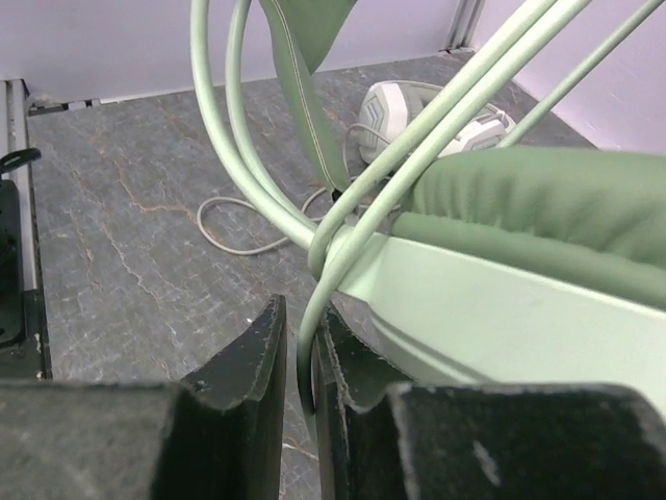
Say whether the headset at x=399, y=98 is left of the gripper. No.
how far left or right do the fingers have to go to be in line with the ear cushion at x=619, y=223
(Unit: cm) 4.4 cm to the right.
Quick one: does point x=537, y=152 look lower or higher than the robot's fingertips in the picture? Higher.
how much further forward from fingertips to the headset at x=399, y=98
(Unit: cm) 34.2 cm.
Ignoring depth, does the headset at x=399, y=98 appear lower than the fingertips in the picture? No.
